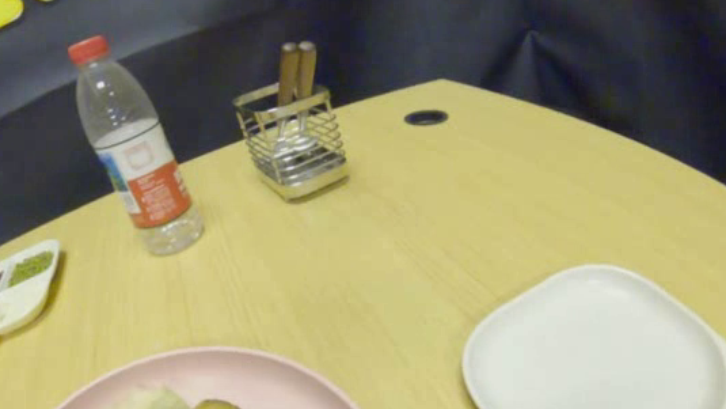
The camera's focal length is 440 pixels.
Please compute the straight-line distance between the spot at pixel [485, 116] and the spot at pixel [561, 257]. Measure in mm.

344 millimetres.

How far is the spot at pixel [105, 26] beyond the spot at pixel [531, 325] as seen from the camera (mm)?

351 millimetres.

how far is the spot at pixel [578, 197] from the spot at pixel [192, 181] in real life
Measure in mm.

465 millimetres.

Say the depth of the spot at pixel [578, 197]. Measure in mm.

371 millimetres.

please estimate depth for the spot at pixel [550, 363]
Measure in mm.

201 millimetres.

